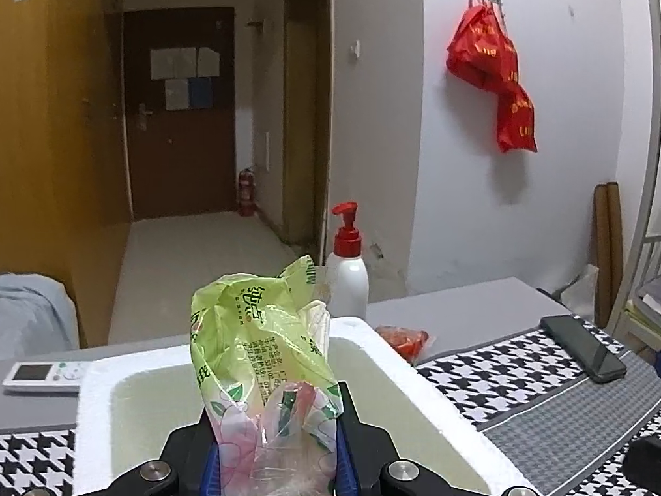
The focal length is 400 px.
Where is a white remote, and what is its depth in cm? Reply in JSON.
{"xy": [30, 376], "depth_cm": 41.3}
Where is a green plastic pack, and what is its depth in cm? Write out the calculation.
Pixel: (272, 403)
Opposite edges: (205, 407), (335, 383)
Size in the image = √((335 − 205)² + (407 − 383)²) = 132 px
True size ≈ 3.5 cm
Distance = focal length × true size ÷ size in the image = 400 × 3.5 ÷ 132 = 10.6 cm
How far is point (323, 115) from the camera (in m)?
2.247
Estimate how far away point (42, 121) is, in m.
1.050
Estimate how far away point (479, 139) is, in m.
1.383
